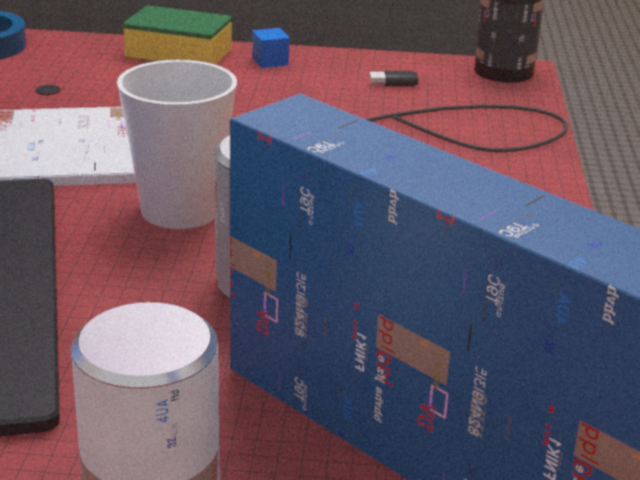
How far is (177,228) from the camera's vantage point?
927 millimetres

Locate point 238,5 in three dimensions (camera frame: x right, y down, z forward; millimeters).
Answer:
(-107, -306, 1537)

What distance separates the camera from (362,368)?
0.669 metres

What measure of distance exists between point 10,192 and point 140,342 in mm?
396

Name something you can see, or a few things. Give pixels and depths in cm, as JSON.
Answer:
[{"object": "cube", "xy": [270, 48], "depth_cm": 123.2}, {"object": "plug", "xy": [395, 78], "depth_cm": 119.8}]

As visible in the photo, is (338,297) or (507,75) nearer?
(338,297)

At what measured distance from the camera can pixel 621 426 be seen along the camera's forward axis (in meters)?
0.551

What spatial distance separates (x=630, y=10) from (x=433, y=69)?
8.879ft

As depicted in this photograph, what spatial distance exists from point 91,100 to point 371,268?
59.0 cm

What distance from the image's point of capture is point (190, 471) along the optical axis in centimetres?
60.6

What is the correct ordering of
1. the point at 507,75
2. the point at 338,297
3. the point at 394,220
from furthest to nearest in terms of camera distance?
1. the point at 507,75
2. the point at 338,297
3. the point at 394,220

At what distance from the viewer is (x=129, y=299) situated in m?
0.834

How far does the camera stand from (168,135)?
87.7cm

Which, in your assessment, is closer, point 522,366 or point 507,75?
point 522,366

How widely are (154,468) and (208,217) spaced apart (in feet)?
1.200

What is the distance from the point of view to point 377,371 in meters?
0.661

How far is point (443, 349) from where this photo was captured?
617 mm

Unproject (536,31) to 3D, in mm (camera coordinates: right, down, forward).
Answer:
(223, -215, 1212)
